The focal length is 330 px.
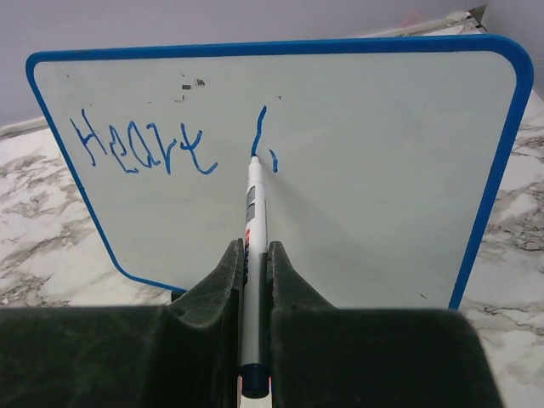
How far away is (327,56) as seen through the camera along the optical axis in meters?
0.158

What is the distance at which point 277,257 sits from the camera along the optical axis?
12.4 cm

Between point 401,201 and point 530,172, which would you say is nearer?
point 401,201

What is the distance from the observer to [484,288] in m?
0.279

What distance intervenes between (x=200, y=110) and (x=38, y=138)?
486mm

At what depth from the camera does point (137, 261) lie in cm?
31.0

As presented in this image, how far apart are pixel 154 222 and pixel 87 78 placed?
0.114 meters

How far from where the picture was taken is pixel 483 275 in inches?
11.20

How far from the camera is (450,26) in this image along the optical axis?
485mm

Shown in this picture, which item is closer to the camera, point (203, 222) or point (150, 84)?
point (150, 84)

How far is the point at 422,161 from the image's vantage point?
17.1 centimetres

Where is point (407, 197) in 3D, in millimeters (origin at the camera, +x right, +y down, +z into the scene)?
(74, -5, 184)

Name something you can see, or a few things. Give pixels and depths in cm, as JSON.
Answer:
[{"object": "white marker", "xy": [253, 221], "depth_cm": 14.8}, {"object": "fresh slanted stroke", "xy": [259, 126], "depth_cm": 19.1}]

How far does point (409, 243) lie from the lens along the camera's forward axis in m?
0.201

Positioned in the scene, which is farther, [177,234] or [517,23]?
[517,23]

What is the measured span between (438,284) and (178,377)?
7.92 inches

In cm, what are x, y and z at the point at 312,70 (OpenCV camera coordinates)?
(1.9, -6.7, 16.5)

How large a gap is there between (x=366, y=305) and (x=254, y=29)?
1.448ft
